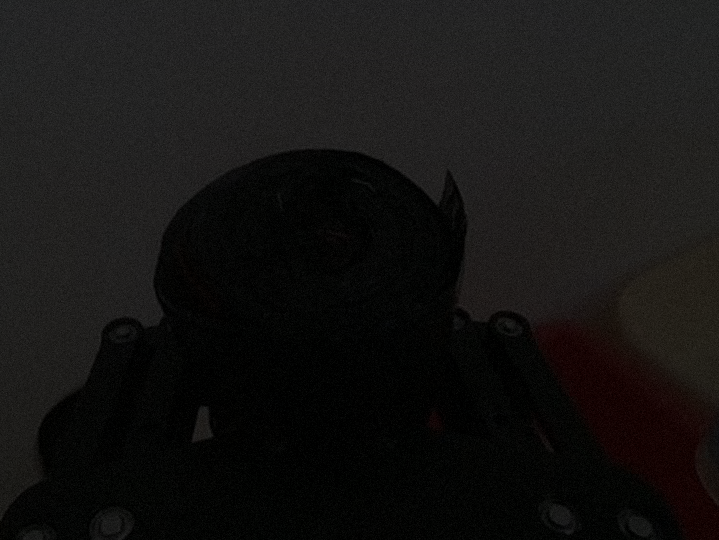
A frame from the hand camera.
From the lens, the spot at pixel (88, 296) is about 29.9 cm away.
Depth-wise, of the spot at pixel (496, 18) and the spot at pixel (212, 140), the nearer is the spot at pixel (212, 140).
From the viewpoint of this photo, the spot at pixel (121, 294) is 30.7 cm away.
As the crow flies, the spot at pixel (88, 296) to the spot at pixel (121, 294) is 1.4 cm.
